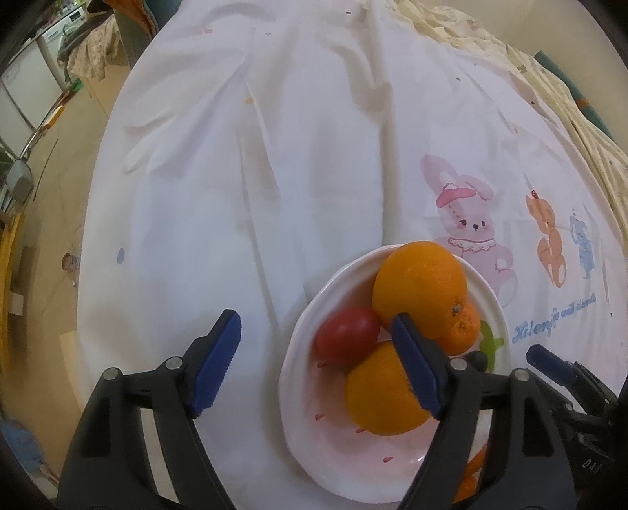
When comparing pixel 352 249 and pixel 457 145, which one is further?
pixel 457 145

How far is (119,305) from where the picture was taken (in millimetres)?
105

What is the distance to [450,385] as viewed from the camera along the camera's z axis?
6.2 centimetres

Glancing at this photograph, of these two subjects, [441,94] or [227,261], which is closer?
[227,261]

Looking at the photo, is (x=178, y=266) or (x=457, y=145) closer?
(x=178, y=266)

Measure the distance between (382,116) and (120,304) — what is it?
25.6cm

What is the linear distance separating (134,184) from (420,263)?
0.613 ft

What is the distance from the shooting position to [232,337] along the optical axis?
0.336 ft

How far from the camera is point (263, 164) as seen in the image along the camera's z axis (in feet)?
0.554

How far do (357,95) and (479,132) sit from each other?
18.0 cm

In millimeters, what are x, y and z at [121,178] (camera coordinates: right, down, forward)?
(-155, -59, 141)

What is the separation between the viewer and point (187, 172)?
0.487ft

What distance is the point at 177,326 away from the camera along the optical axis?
116 millimetres

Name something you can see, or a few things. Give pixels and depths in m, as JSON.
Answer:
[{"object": "red tomato", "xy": [347, 337], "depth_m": 0.127}, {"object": "white plate", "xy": [298, 345], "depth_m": 0.130}, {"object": "white cartoon-print cloth", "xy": [275, 157], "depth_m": 0.173}, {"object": "big orange", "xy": [420, 288], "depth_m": 0.119}]

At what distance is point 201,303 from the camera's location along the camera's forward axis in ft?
0.424

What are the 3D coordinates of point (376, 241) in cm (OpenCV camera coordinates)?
(4.4, -0.8, 17.3)

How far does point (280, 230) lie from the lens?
6.25 inches

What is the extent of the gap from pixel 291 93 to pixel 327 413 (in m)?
0.270
